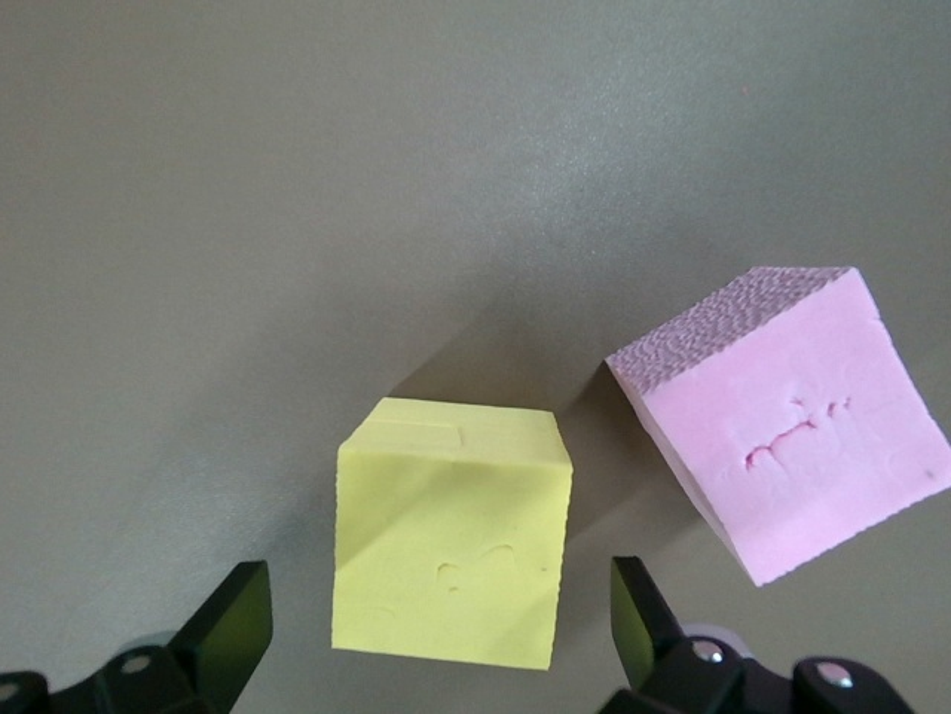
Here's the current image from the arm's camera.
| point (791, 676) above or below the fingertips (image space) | Below. |
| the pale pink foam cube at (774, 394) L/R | Right. |
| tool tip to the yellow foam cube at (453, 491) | 29 mm. |
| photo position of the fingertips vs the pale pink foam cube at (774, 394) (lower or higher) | Lower. |
